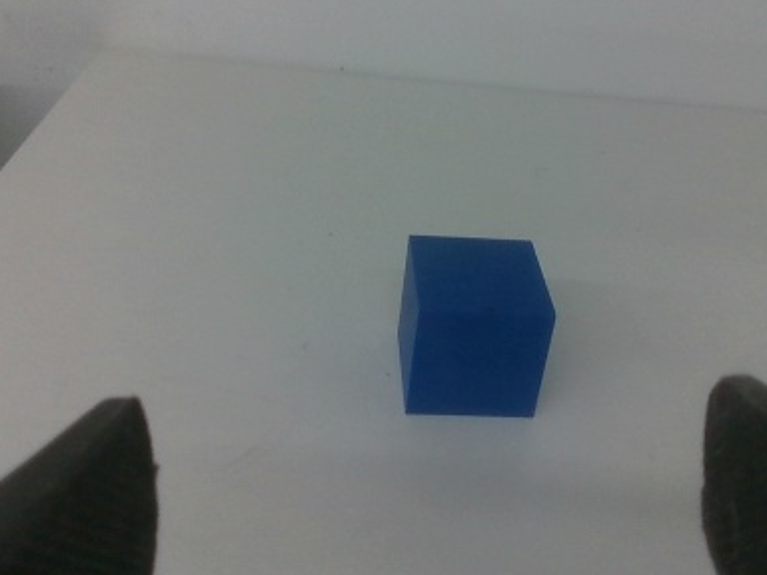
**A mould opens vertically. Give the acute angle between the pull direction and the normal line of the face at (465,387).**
82 degrees

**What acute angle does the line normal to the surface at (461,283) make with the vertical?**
2 degrees

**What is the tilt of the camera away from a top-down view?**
55 degrees

